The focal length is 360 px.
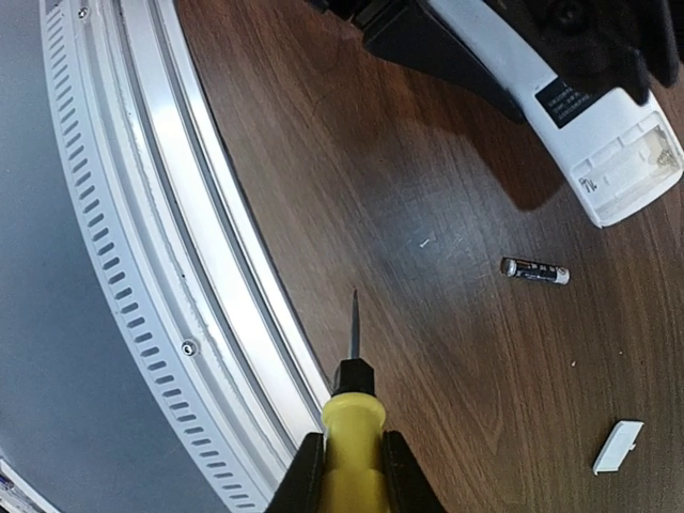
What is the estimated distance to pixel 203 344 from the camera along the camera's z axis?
0.713ft

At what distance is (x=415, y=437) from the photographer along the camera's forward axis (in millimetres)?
219

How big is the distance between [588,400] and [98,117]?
405 mm

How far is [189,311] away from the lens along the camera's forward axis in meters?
0.21

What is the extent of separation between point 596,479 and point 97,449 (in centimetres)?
44.0

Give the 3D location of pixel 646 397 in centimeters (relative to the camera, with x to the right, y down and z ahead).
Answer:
(23.7, 11.3, 20.4)

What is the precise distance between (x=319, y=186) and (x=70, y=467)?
37.9cm

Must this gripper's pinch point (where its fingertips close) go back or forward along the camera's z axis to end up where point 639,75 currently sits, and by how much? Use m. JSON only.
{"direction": "back", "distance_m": 0.063}

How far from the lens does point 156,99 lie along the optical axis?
0.20 metres

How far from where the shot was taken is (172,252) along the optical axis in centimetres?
21.3

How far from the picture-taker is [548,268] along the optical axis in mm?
192

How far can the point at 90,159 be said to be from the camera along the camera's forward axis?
0.682ft

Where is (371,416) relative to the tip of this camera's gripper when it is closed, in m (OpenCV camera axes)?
(0.005, -0.010, 0.001)

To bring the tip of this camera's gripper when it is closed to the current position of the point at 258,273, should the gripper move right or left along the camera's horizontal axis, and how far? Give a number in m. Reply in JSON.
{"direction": "left", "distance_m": 0.055}

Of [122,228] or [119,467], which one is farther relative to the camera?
[119,467]

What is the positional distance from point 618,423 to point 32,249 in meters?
0.49

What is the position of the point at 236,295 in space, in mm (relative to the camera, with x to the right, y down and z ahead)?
(-67, 25, 214)

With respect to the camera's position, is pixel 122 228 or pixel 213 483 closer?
pixel 122 228

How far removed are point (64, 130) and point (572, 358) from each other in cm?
40.1

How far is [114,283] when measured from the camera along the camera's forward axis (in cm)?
21.8

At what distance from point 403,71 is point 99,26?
9.19 inches

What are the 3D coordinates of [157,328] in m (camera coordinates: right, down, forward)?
(-0.128, 0.050, 0.219)

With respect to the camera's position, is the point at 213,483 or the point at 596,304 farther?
the point at 213,483

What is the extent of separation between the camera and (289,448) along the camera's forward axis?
0.23 meters

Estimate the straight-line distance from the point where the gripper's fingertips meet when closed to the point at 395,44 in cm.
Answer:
12.0
